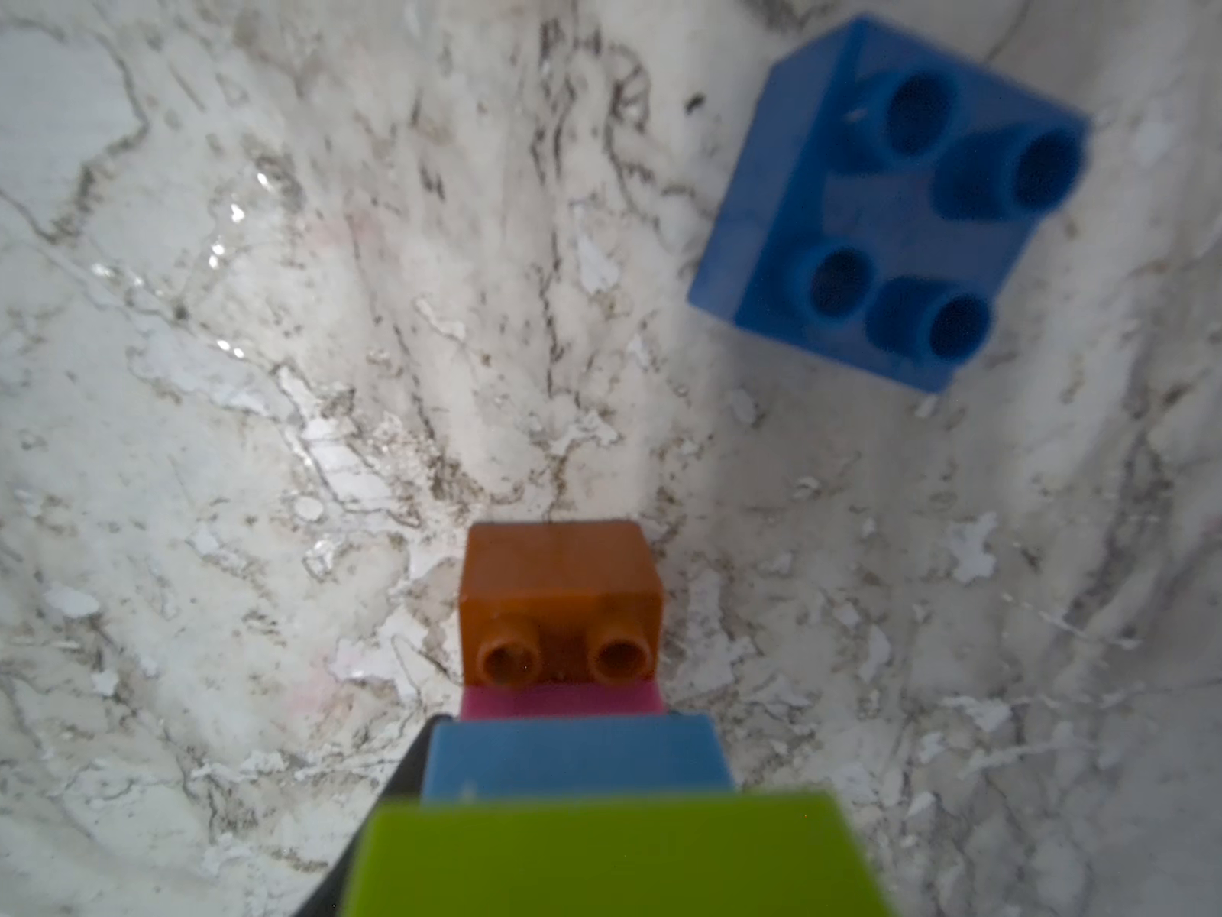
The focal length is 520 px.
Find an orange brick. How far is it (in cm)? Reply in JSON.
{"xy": [560, 584], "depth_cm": 8.0}
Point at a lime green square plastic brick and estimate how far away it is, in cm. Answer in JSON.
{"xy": [728, 854], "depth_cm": 4.6}
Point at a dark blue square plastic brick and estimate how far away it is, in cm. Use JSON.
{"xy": [906, 163], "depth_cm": 5.5}
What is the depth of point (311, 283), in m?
0.08
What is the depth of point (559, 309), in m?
0.08
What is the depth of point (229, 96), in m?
0.07
